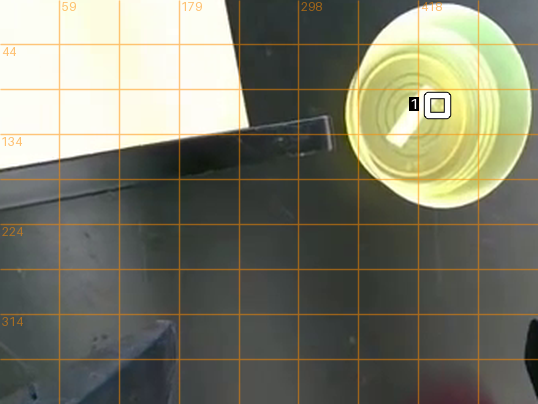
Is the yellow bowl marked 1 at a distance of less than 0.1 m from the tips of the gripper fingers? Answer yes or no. No
